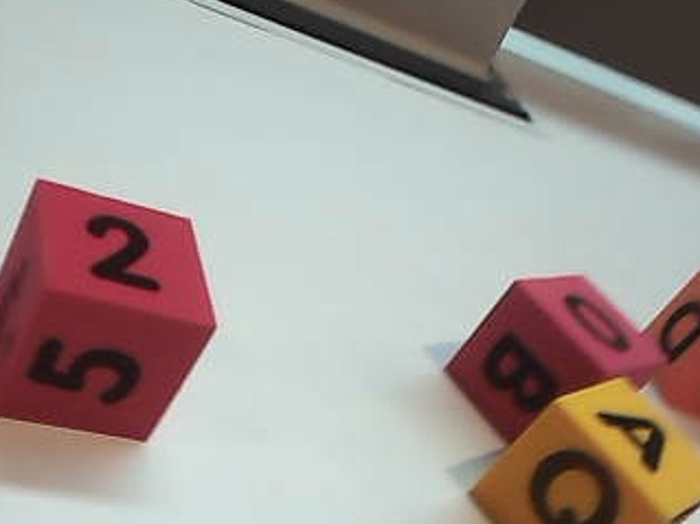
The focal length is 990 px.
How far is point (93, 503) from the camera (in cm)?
27.8
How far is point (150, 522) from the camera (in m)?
0.28
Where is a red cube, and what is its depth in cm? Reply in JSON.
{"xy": [554, 338], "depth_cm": 37.8}
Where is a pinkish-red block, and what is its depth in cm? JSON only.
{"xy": [99, 316], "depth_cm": 26.6}
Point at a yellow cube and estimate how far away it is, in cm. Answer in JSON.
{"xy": [602, 474], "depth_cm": 32.4}
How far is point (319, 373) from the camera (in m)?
0.37
